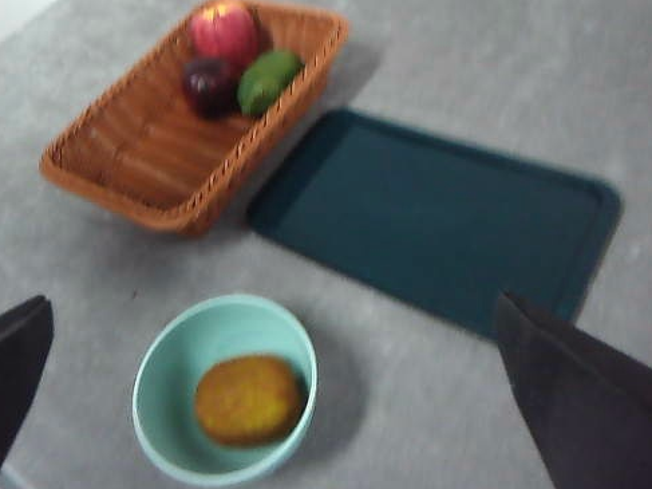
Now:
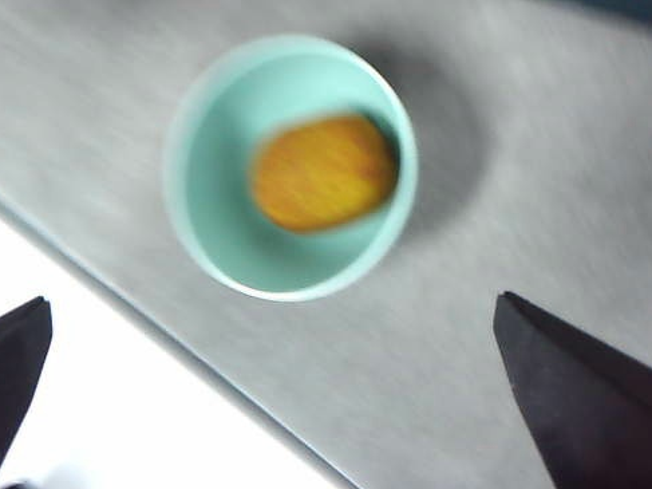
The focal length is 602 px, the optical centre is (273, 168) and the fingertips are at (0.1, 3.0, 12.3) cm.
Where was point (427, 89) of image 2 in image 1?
[328, 354]
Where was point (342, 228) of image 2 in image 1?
[254, 445]
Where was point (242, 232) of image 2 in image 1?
[175, 441]
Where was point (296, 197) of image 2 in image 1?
[227, 406]
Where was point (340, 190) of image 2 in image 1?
[262, 404]
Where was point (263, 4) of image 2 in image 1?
[217, 282]
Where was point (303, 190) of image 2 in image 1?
[233, 402]
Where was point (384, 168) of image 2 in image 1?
[295, 396]
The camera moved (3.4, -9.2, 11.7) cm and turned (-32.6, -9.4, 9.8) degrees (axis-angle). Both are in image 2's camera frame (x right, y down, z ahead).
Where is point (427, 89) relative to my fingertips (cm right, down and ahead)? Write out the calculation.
In image 1: (328, 354)
Lens distortion: small
Corrected for the turn = (328, 354) rotated by (32.6, 9.4, -9.8) degrees = (433, -19)
Parallax in y = -19 - 89 = -108 px
Pixels from centre = -19 - 168 = -187 px
Depth = (focal length * move down - pixels from centre * move ahead) / parallax = (602 * (-9.2) - (-187) * 11.7) / (-108) = (-5538.4 - (-2187.9)) / (-108) = -3350.5 / (-108) = 31.0 cm
Right of the camera = (x - centre x) * depth / focal length = (427 - 273) * 31.0 / 602 = 7.9 cm
Down from the camera = (y - centre y) * depth / focal length = (89 - 168) * 31.0 / 602 = -4.1 cm
From the fingertips = (right, down, depth) - fingertips = (7.9, -4.1, 31.0) - (0.1, 3.0, 12.3) = (7.8, -7.1, 18.7) cm
Between the fingers? no
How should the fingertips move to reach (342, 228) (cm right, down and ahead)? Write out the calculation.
In image 1: (254, 445)
Lens distortion: small
Corrected for the turn = (254, 445) rotated by (32.6, 9.4, -9.8) degrees = (368, 77)
Parallax in y = 77 - 228 = -151 px
Pixels from centre = 77 - 168 = -91 px
Depth = (focal length * move down - pixels from centre * move ahead) / parallax = (602 * (-9.2) - (-91) * 11.7) / (-151) = (-5538.4 - (-1064.7)) / (-151) = -4473.7 / (-151) = 29.6 cm
Right of the camera = (x - centre x) * depth / focal length = (342 - 273) * 29.6 / 602 = 3.4 cm
Down from the camera = (y - centre y) * depth / focal length = (228 - 168) * 29.6 / 602 = 3.0 cm
From the fingertips = (right, down, depth) - fingertips = (3.4, 3.0, 29.6) - (0.1, 3.0, 12.3) = (3.3, 0.0, 17.3) cm
Between the fingers? no
